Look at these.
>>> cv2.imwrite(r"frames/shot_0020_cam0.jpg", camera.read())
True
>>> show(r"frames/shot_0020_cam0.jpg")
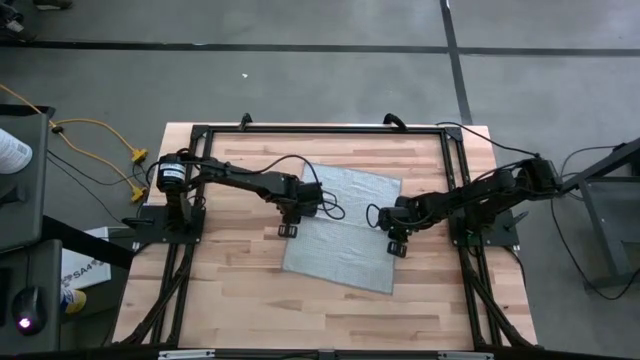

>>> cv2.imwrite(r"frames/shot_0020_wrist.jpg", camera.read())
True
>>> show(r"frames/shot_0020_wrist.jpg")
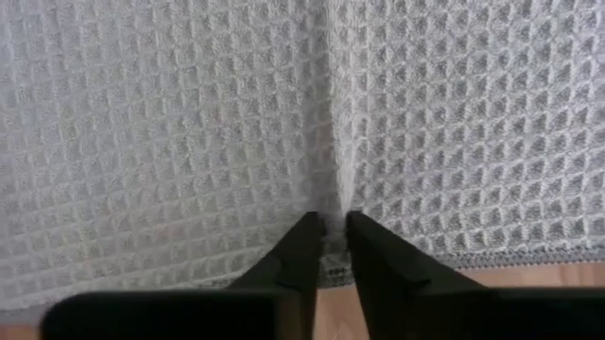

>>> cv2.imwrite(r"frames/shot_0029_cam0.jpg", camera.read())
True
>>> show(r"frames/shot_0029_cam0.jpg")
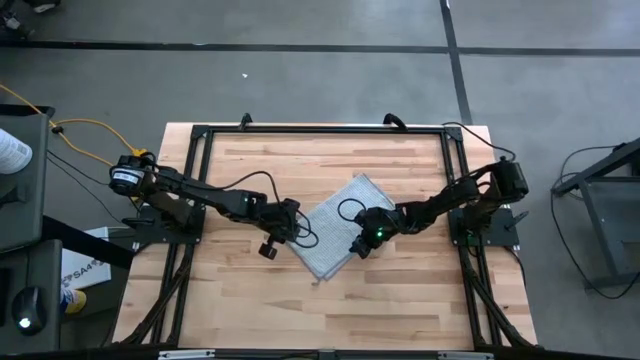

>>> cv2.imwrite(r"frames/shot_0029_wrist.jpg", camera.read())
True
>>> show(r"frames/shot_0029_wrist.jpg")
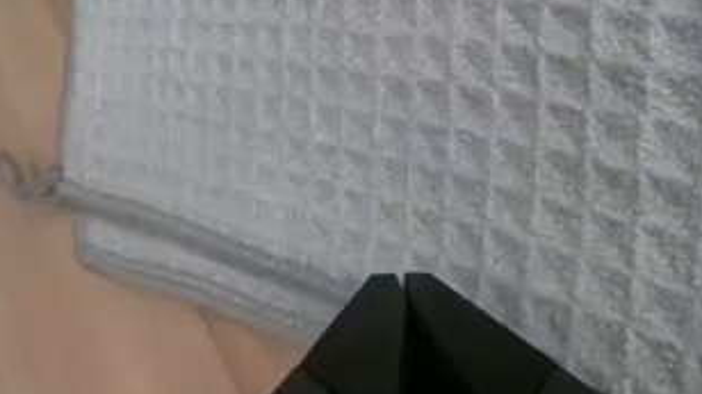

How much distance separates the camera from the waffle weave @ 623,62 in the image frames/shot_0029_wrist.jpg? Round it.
9 cm
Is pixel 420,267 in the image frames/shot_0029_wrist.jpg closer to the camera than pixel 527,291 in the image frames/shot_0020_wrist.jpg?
Nope
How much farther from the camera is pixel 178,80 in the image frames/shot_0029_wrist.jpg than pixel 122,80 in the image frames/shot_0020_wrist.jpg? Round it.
4 cm
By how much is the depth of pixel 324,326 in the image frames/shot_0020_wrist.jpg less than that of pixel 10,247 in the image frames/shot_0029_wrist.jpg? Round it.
10 cm
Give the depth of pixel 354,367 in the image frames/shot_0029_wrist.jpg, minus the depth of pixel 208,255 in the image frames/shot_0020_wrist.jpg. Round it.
-4 cm
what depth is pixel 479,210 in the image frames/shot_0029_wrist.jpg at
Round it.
11 cm
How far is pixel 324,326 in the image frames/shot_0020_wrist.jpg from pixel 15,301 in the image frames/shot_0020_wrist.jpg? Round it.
13 cm
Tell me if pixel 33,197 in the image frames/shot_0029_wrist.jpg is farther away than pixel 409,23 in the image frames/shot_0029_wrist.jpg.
Yep
